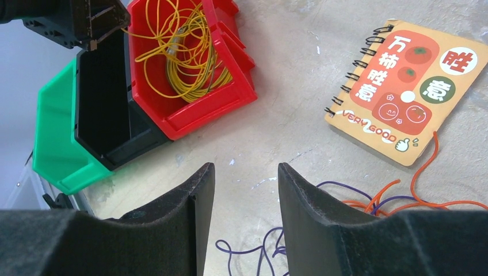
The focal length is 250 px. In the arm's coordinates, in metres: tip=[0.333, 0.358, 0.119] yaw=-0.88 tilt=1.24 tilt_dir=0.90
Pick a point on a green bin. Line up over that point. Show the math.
Green bin: pixel (65, 164)
Going straight down, the gripper lands at: (305, 184)
Offset right in the picture: about -0.386 m
Offset up in the picture: about 0.053 m
Picture right, in the arm's axes = (cos(yaw), sin(yaw)) = (cos(-0.88), sin(-0.88)) = (0.637, -0.771)
Picture up, in the arm's axes = (-sin(yaw), cos(yaw)) = (0.771, 0.637)
Move = offset right * picture right + offset up * picture up = -0.386 * (0.637, -0.771) + 0.053 * (0.771, 0.637) = (-0.205, 0.331) m
Target = tip + move = (0.333, 0.358) + (-0.205, 0.331) = (0.128, 0.689) m
Distance to move = sqrt((-0.205)^2 + 0.331^2) = 0.389 m
Lined up before the move (within 0.02 m)? 0.389 >= 0.02, so no
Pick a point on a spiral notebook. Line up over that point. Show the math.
Spiral notebook: pixel (420, 65)
Going straight down, the gripper lands at: (305, 184)
Offset right in the picture: about 0.106 m
Offset up in the picture: about 0.085 m
Picture right, in the arm's axes = (cos(yaw), sin(yaw)) = (cos(-0.88), sin(-0.88)) = (0.637, -0.771)
Picture up, in the arm's axes = (-sin(yaw), cos(yaw)) = (0.771, 0.637)
Move = offset right * picture right + offset up * picture up = 0.106 * (0.637, -0.771) + 0.085 * (0.771, 0.637) = (0.133, -0.028) m
Target = tip + move = (0.333, 0.358) + (0.133, -0.028) = (0.466, 0.330) m
Distance to move = sqrt(0.133^2 + (-0.028)^2) = 0.136 m
Lined up before the move (within 0.02 m)? 0.136 >= 0.02, so no
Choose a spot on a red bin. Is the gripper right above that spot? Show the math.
Red bin: pixel (178, 116)
Going straight down, the gripper lands at: (305, 184)
Offset right in the picture: about -0.125 m
Offset up in the picture: about 0.080 m
Picture right, in the arm's axes = (cos(yaw), sin(yaw)) = (cos(-0.88), sin(-0.88)) = (0.637, -0.771)
Picture up, in the arm's axes = (-sin(yaw), cos(yaw)) = (0.771, 0.637)
Move = offset right * picture right + offset up * picture up = -0.125 * (0.637, -0.771) + 0.080 * (0.771, 0.637) = (-0.018, 0.147) m
Target = tip + move = (0.333, 0.358) + (-0.018, 0.147) = (0.315, 0.505) m
Distance to move = sqrt((-0.018)^2 + 0.147^2) = 0.148 m
Lined up (within 0.02 m)? 0.148 >= 0.02, so no
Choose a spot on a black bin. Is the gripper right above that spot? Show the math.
Black bin: pixel (117, 132)
Going straight down, the gripper lands at: (305, 184)
Offset right in the picture: about -0.272 m
Offset up in the picture: about 0.091 m
Picture right, in the arm's axes = (cos(yaw), sin(yaw)) = (cos(-0.88), sin(-0.88)) = (0.637, -0.771)
Picture up, in the arm's axes = (-sin(yaw), cos(yaw)) = (0.771, 0.637)
Move = offset right * picture right + offset up * picture up = -0.272 * (0.637, -0.771) + 0.091 * (0.771, 0.637) = (-0.103, 0.268) m
Target = tip + move = (0.333, 0.358) + (-0.103, 0.268) = (0.230, 0.626) m
Distance to move = sqrt((-0.103)^2 + 0.268^2) = 0.287 m
Lined up (within 0.02 m)? 0.287 >= 0.02, so no
